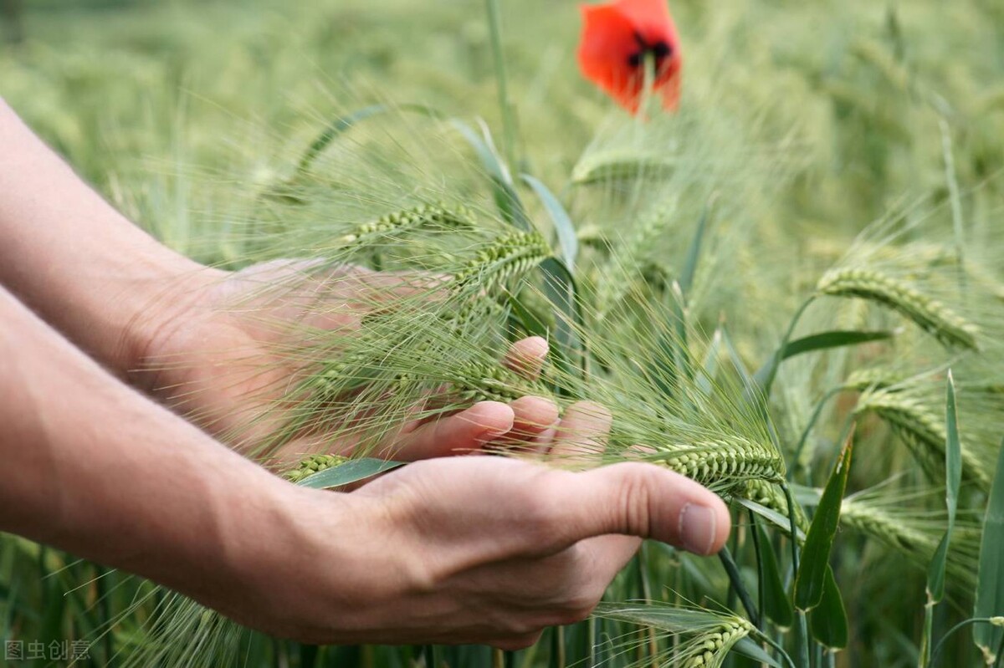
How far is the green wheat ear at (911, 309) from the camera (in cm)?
117.3
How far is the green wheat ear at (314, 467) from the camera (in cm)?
105.5
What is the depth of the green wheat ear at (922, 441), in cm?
115.7
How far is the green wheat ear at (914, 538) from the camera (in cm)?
114.5
